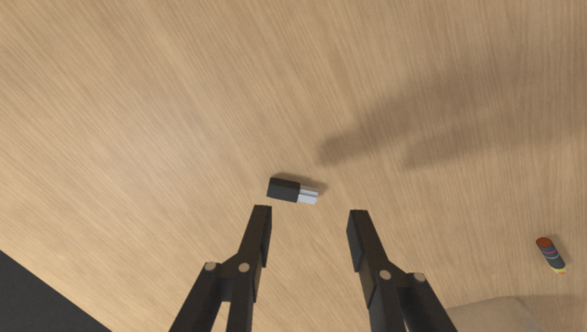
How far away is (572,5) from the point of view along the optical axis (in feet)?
0.46

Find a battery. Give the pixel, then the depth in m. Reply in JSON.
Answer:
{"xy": [552, 255], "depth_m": 0.214}

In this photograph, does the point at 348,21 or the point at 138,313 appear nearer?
the point at 348,21

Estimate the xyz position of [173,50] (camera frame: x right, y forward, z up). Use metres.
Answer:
(-0.078, 0.159, 0.075)

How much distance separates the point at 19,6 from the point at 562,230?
43.9 centimetres

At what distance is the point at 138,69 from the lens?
165 mm

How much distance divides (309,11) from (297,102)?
2.15 inches

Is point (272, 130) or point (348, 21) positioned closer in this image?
point (348, 21)

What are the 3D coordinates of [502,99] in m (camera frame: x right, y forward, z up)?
(0.143, 0.166, 0.045)

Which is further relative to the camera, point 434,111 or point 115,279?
point 115,279

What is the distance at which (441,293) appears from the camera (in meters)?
0.26

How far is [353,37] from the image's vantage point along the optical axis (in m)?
0.15

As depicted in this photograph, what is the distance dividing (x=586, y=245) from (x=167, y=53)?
38.2 cm

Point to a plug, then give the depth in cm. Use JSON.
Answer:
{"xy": [291, 191], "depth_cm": 19.1}

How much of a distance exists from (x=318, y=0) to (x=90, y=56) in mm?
153

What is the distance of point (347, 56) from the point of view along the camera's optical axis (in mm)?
157

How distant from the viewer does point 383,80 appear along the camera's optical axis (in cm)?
16.3

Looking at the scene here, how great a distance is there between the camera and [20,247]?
246 mm

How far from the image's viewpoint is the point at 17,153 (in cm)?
19.7
